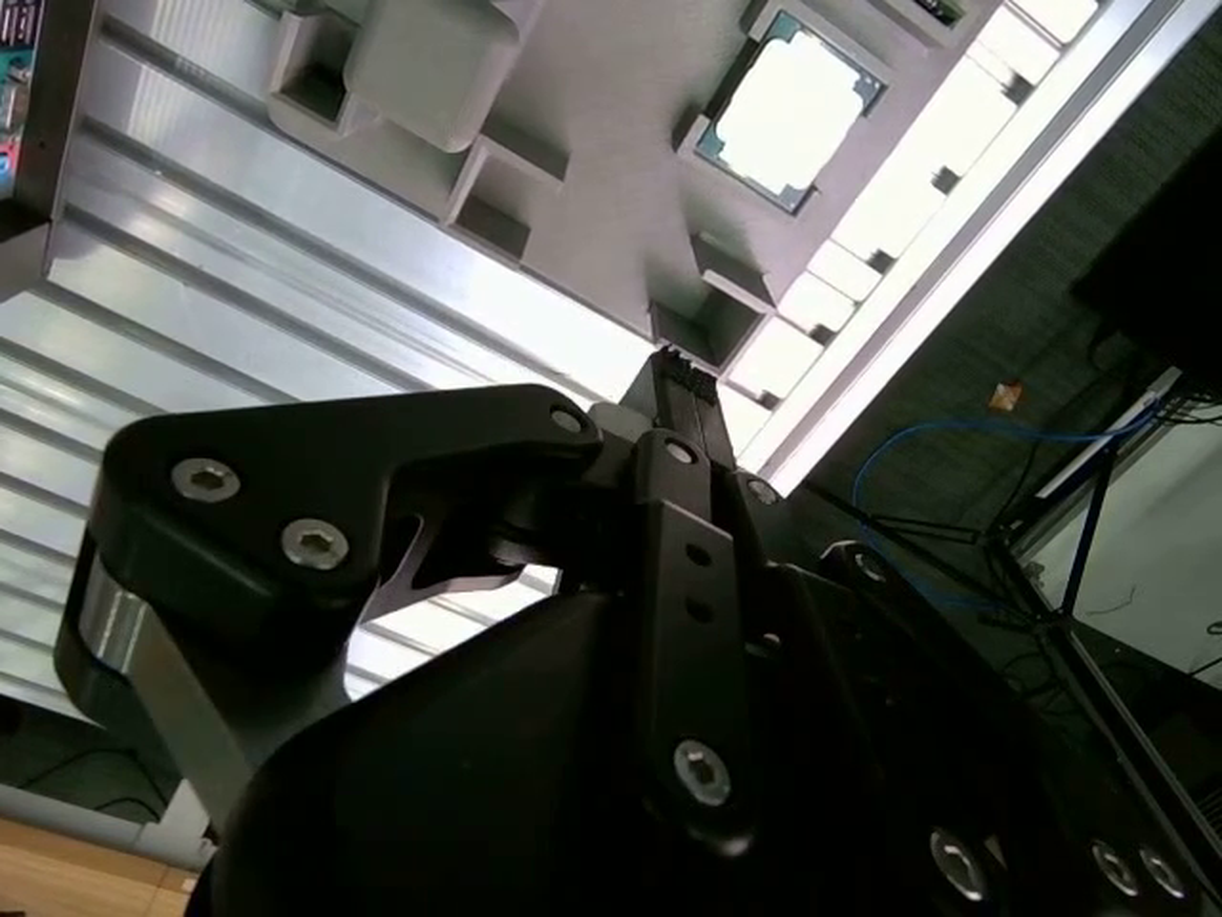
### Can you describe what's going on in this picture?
A black robotic gripper with its jaws together is held over a ridged metal surface and a grey fixture holding a shiny rectangular part, with dark flooring and a blue cable off to the right.

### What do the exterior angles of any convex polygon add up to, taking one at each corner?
They always add up to 360 degrees.

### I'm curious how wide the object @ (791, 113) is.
44 millimetres

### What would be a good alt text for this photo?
A black robot gripper above a grey fixture on a ridged metal work surface.

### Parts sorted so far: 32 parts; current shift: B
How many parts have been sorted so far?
32 parts have been sorted so far.

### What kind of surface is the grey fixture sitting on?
A ridged, silvery metal surface

